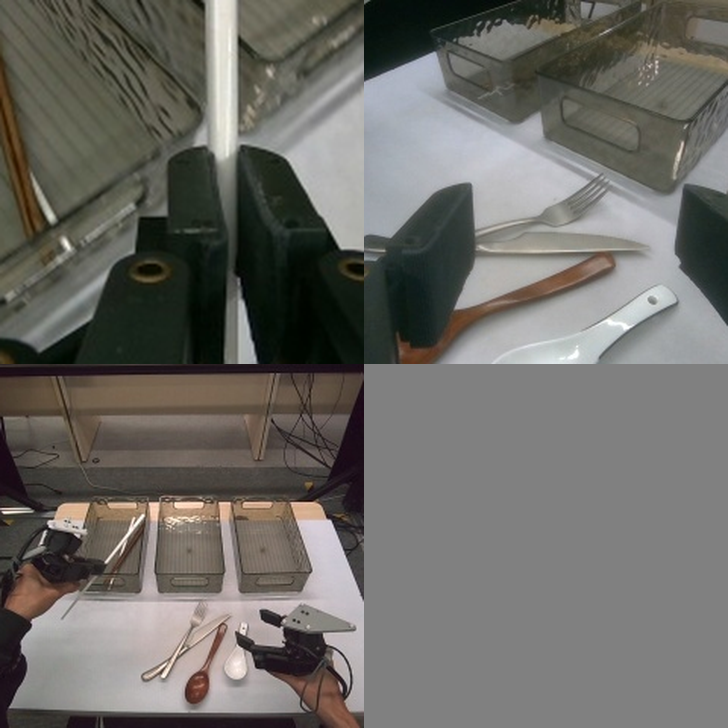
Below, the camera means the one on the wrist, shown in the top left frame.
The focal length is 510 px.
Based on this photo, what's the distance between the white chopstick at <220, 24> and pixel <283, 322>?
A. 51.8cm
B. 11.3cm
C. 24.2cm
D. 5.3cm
D
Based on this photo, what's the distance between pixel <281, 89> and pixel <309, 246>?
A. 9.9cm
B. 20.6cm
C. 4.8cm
B
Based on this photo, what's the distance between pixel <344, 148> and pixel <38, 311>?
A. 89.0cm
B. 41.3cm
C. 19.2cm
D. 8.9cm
C
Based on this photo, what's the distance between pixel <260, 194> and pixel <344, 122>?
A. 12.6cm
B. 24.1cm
B
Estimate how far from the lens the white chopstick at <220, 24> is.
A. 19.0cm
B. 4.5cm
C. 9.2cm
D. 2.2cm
C
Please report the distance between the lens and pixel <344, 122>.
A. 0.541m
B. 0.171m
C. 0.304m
C
